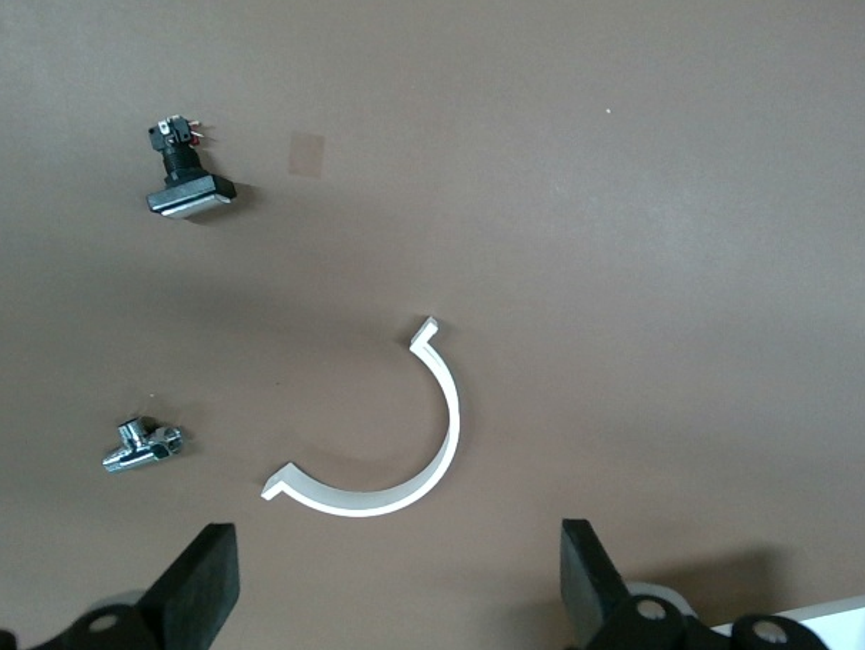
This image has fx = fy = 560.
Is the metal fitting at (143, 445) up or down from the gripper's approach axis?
In the end effector's frame, pointing straight at the metal fitting at (143, 445) requires the gripper to move down.

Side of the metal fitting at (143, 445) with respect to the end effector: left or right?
Going by the photo, left.

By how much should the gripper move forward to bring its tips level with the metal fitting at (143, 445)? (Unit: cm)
The metal fitting at (143, 445): 26.0 centimeters.

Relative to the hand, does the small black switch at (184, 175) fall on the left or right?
For the small black switch at (184, 175), it's left.

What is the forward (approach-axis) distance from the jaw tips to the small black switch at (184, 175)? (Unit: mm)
225 millimeters.

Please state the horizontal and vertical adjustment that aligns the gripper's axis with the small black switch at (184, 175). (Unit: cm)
The gripper should go 16.2 centimeters to the left and 14.5 centimeters up.

